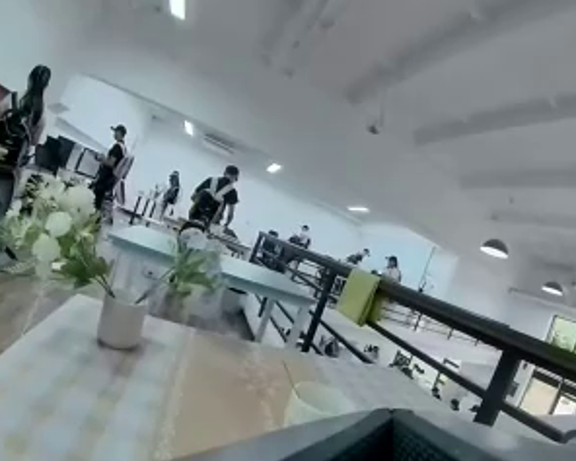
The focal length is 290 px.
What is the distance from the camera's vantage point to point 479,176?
3.923 metres

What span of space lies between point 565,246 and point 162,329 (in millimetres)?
5549

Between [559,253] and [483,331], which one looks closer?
[483,331]

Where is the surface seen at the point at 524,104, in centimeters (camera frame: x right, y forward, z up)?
(235.5, 235.4, 146.3)

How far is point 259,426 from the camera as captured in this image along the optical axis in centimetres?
36.7

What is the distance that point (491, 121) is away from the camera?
9.302 ft

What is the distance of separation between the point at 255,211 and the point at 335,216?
51.57 inches

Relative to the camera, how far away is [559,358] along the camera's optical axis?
513mm

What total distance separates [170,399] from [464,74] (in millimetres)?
3455

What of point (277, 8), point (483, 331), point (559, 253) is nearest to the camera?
point (483, 331)

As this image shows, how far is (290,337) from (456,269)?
3.864 m

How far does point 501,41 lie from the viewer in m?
1.902

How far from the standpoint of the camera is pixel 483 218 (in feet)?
14.737

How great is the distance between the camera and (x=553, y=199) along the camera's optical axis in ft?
10.172

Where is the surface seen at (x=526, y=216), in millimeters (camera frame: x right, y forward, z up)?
(3894, 3843, 355)

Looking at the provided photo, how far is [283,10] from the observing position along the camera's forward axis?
2.798 meters

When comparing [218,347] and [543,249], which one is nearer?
[218,347]

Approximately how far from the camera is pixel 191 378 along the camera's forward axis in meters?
0.445

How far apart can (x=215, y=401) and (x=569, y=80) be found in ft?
10.770

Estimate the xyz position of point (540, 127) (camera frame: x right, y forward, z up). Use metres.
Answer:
(2.642, 2.403, 1.273)

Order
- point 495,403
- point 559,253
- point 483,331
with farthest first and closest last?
1. point 559,253
2. point 483,331
3. point 495,403

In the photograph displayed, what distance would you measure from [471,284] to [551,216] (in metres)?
1.766

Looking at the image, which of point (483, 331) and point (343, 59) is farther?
point (343, 59)
